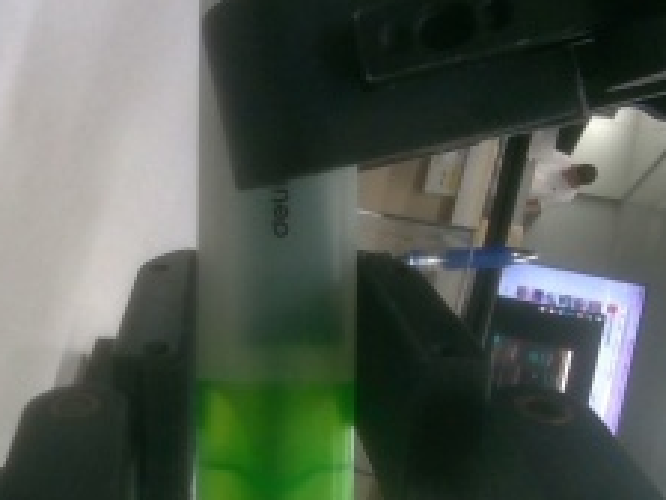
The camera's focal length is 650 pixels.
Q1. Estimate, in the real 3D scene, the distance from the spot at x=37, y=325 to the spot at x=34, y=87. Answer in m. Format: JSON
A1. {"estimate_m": 0.062}

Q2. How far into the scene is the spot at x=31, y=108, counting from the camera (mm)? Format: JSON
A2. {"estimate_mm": 142}

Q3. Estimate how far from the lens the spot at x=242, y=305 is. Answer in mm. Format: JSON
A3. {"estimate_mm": 79}

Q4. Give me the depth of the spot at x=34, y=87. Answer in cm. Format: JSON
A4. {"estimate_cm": 14.2}

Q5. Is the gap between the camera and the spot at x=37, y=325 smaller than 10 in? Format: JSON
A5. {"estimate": true}

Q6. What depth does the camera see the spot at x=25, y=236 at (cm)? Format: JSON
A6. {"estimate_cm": 14.8}

